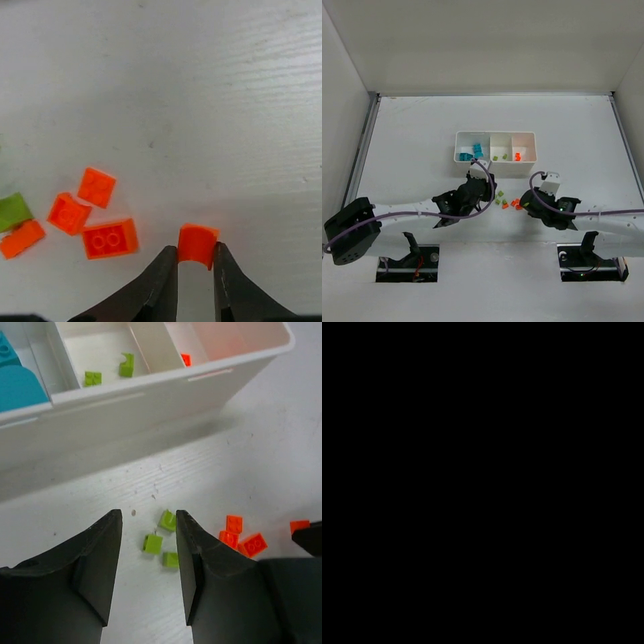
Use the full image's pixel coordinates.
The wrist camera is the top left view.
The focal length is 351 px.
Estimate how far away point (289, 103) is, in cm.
15.4
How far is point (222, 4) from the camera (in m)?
0.15
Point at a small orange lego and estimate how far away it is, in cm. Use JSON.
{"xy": [197, 238], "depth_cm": 14.6}
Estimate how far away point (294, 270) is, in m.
0.17
